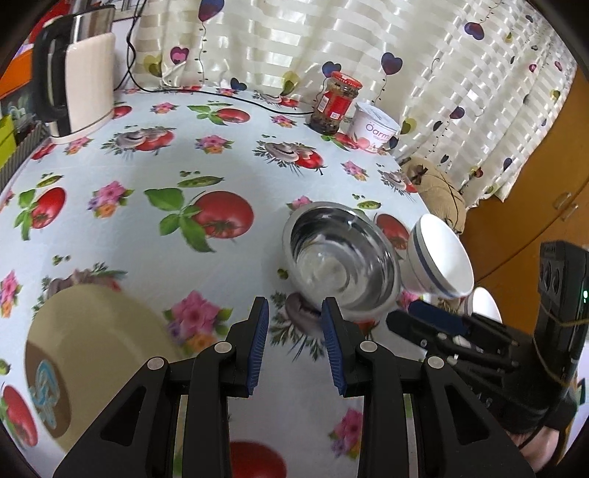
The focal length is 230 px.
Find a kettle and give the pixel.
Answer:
(85, 77)

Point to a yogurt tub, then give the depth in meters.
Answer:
[374, 129], 0.407 meters

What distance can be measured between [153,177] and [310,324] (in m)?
0.244

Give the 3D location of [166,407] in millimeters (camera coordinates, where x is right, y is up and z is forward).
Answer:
(-41, -52, 51)

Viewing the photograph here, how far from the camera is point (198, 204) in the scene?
0.231 m

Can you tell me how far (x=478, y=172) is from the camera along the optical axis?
2.108 feet

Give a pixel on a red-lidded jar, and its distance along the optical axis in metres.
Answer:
(333, 105), 0.372 metres

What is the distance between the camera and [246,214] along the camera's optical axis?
24.5cm

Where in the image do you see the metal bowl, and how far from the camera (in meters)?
(341, 257), 0.252 meters

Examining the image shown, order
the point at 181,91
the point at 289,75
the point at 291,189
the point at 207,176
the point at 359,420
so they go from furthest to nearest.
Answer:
the point at 289,75
the point at 181,91
the point at 291,189
the point at 207,176
the point at 359,420

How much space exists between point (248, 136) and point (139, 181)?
0.189 metres

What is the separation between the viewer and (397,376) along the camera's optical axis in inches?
2.34

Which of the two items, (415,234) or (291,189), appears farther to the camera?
(291,189)

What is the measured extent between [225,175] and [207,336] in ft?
0.635

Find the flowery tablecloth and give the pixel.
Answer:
(147,154)

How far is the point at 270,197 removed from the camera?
10.67 inches

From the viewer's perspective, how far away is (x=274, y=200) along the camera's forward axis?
0.270 m

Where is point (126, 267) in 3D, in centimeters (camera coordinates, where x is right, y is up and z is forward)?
(-15.1, -1.9, 16.5)

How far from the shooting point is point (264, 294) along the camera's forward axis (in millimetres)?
202

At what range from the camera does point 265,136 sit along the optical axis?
352mm

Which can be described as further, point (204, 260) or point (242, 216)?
point (242, 216)

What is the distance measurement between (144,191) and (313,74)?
43.8 centimetres
